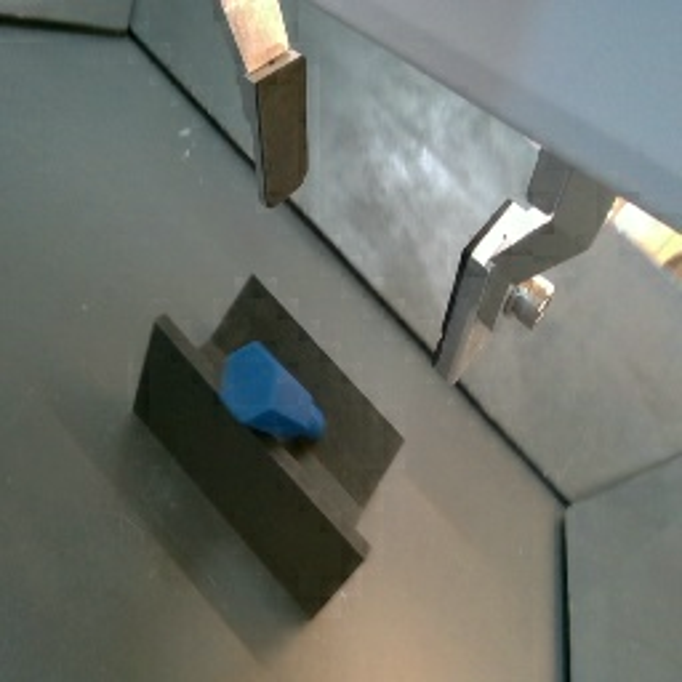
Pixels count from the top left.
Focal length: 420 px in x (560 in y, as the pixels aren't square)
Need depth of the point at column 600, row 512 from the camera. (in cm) 34 cm
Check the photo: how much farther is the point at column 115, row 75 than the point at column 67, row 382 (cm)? 18 cm
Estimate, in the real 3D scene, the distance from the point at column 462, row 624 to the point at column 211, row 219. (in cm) 28 cm
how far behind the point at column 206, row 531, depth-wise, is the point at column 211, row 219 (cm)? 14 cm
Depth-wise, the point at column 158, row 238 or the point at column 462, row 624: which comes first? the point at column 462, row 624
